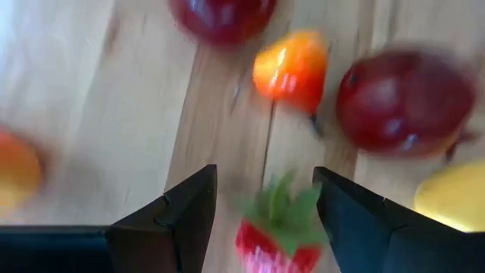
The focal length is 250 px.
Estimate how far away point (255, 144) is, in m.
0.115
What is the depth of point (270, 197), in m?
0.107
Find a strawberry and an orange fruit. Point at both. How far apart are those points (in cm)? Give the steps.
Strawberry: at (276, 235), depth ≈ 8.7 cm
Orange fruit: at (292, 68), depth ≈ 9.6 cm
Offset in the image plane ≈ 6.2 cm
Depth offset = 9.6 - 8.7 = 0.9 cm
Straight-line distance = sqrt(offset in the image plane^2 + depth offset^2) = sqrt(6.2^2 + 0.9^2) = 6.3 cm
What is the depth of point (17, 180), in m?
0.091
